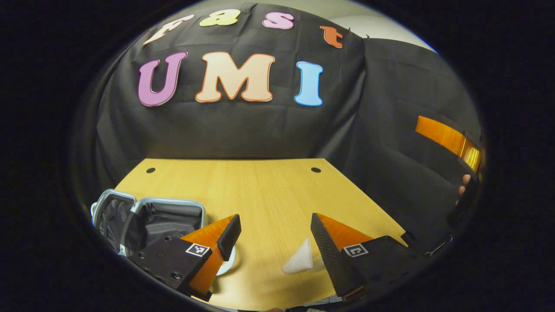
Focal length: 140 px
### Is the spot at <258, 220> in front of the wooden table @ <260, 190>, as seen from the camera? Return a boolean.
True

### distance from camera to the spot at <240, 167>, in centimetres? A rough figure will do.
Around 62 cm.

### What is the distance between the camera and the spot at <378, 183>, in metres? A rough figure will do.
Approximately 0.69 m.

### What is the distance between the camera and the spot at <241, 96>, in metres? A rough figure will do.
Its depth is about 0.55 m.

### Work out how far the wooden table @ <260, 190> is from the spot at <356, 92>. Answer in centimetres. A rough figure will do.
About 84 cm apart.

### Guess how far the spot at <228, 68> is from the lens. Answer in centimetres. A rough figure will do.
Approximately 46 cm.

